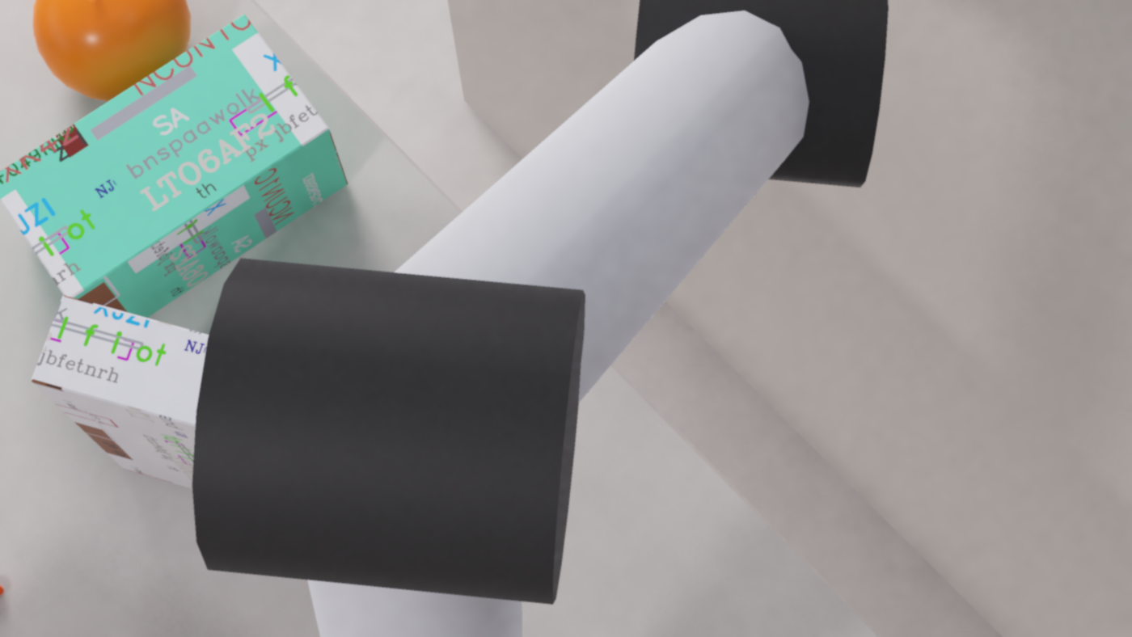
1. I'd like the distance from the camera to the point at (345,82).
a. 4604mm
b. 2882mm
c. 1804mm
c
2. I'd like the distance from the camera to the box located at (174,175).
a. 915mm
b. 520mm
a
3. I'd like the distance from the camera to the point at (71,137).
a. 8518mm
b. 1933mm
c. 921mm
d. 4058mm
c
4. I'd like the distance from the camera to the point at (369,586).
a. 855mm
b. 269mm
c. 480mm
c
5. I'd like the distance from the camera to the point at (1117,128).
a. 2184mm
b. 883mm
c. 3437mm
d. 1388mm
b
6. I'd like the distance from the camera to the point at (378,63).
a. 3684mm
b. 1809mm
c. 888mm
b
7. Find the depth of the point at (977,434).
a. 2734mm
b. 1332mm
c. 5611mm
b
